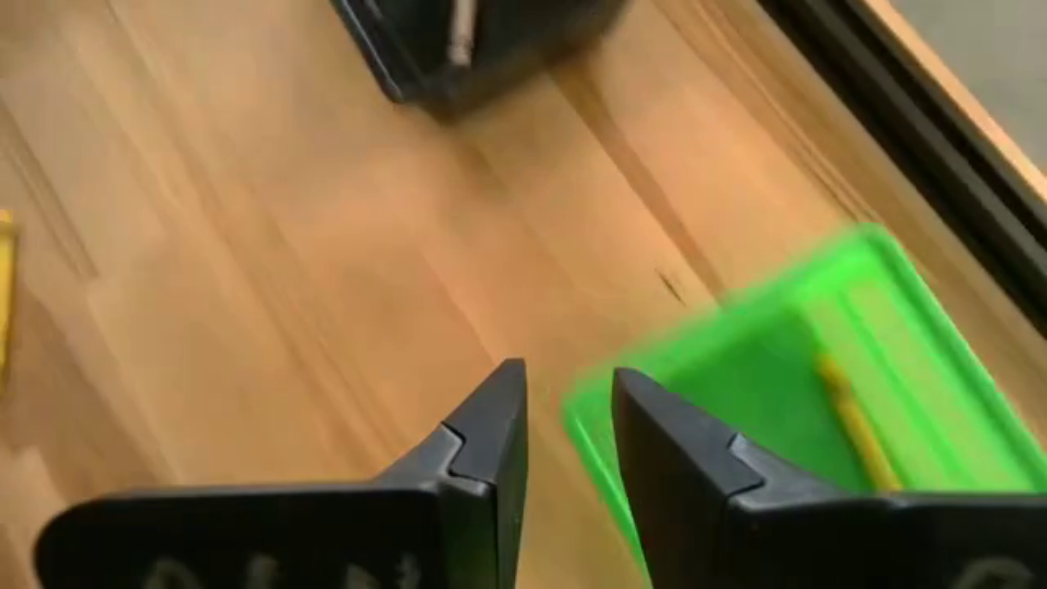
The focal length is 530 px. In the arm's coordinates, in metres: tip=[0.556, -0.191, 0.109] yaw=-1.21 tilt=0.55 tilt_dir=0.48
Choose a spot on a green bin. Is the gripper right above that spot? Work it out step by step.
Green bin: pixel (848, 308)
Where the gripper would land: (581, 389)
Gap right in the image ≈ 0.092 m
Gap up in the image ≈ 0.028 m
Image right, in the arm's axes = (cos(yaw), sin(yaw)) = (cos(-1.21), sin(-1.21)) = (0.353, -0.936)
Image up, in the arm's axes = (-sin(yaw), cos(yaw)) = (0.936, 0.353)
Move = gap right × image right + gap up × image up = 0.092 × (0.353, -0.936) + 0.028 × (0.936, 0.353) = (0.059, -0.076) m
Target = tip + move = (0.556, -0.191) + (0.059, -0.076) = (0.615, -0.267) m
Distance to move = √(0.059² + (-0.076)²) = 0.096 m
Lined up (within 0.02 m)? 0.096 ≥ 0.02, so no
